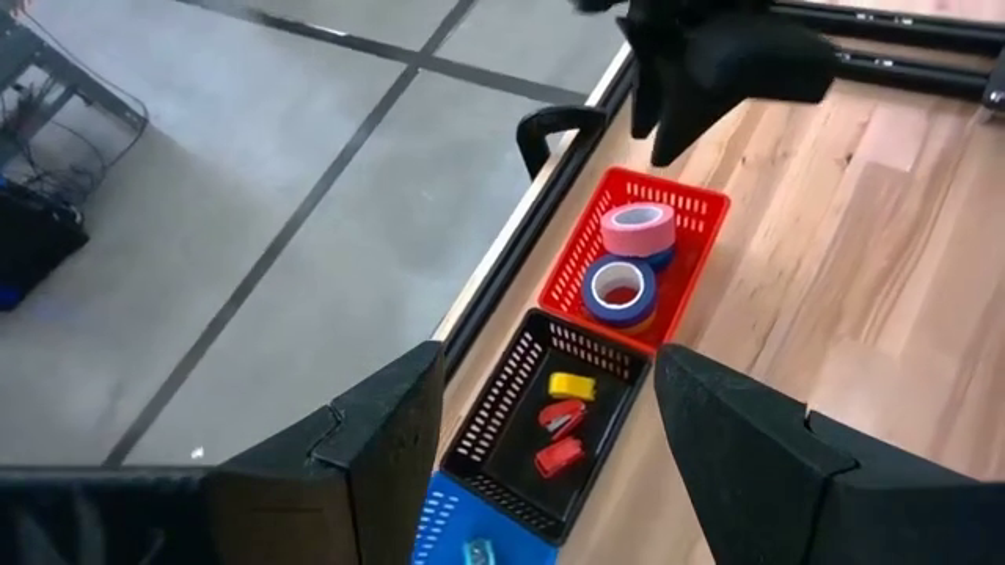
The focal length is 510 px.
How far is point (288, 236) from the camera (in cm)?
187.1
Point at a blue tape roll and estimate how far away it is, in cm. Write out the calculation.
Position in the image: (616, 272)
Endpoints: (583, 291), (655, 291)
Size in pixels = 655 - 583 = 72 px
Physical size ≈ 5.9 cm
Distance from the camera = focal length · physical size / size in pixels = 510 · 5.9 / 72 = 41.8 cm
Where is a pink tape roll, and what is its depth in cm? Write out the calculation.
Position in the image: (636, 225)
Endpoints: (602, 229), (674, 229)
Size in pixels = 674 - 602 = 72 px
Physical size ≈ 6.0 cm
Distance from the camera = focal length · physical size / size in pixels = 510 · 6.0 / 72 = 42.5 cm
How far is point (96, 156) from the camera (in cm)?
249.7
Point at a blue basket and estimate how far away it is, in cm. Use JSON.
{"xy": [459, 520], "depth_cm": 43.1}
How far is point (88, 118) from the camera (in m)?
2.66
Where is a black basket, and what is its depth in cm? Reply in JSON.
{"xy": [500, 440], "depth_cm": 44.9}
